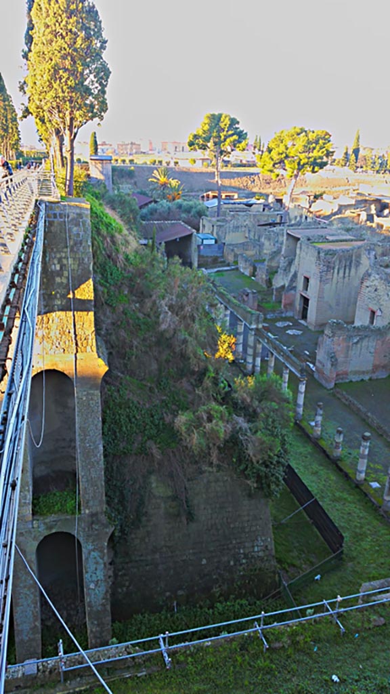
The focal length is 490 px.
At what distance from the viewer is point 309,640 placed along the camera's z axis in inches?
352

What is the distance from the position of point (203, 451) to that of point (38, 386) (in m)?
4.44

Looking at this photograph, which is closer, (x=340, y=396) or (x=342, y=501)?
(x=342, y=501)

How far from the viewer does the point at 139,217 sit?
34.8m

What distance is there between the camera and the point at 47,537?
12.2m

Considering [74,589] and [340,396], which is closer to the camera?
[74,589]

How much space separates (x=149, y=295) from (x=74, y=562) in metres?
7.70

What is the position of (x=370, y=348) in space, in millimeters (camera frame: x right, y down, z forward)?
(7769, 75, 21766)

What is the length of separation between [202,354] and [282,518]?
18.1 feet

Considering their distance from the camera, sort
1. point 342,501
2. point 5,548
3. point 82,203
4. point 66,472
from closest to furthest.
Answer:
point 5,548 < point 82,203 < point 66,472 < point 342,501

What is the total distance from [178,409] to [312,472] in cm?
618

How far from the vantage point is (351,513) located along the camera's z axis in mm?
14836

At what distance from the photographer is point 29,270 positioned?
6680 mm

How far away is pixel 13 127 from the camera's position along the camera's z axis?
40.4 m

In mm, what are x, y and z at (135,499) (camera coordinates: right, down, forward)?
(-1462, 3724, 11961)

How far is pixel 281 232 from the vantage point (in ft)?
132

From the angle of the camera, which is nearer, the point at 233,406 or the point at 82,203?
the point at 82,203

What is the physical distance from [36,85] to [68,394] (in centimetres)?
1309

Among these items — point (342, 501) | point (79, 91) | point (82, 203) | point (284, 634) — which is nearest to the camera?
point (284, 634)

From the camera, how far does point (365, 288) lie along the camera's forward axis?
80.8 feet

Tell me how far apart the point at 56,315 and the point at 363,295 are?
18.2 m

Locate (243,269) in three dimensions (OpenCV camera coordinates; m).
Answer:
(3.75, -6.00, 37.97)

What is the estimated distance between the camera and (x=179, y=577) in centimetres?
1226
